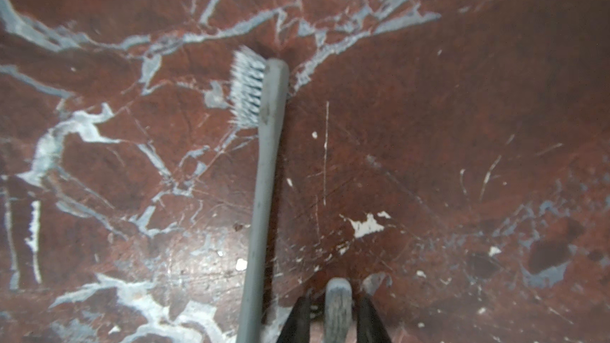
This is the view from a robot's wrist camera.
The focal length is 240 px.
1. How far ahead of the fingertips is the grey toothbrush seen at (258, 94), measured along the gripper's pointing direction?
~0.8 in.
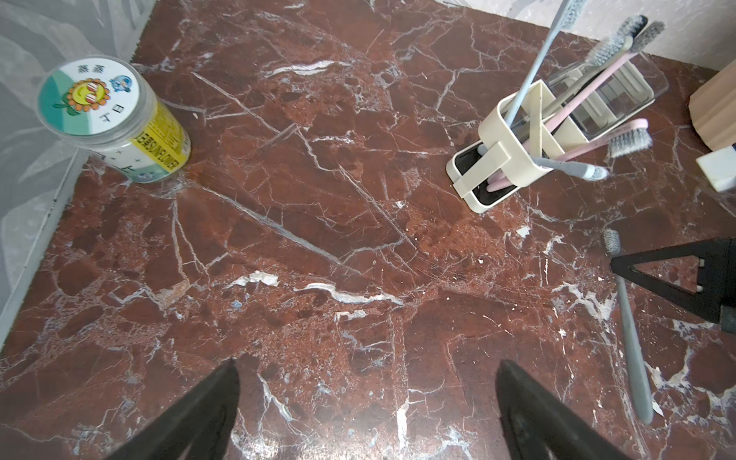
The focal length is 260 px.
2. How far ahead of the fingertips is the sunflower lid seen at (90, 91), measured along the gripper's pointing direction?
~7.5 in.
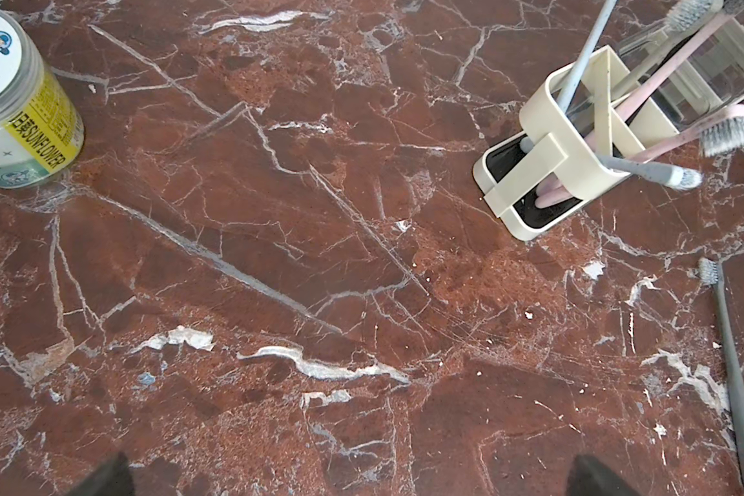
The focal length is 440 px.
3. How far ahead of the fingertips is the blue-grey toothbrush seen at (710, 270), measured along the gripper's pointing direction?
~10.7 in.
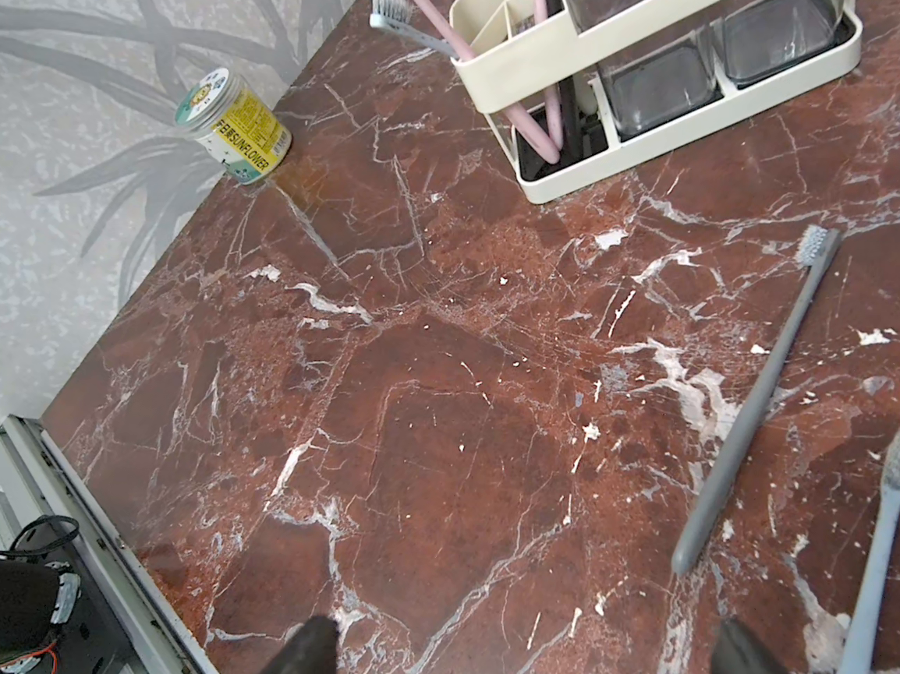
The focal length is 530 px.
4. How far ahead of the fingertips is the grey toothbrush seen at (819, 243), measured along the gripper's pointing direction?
~8.2 in.
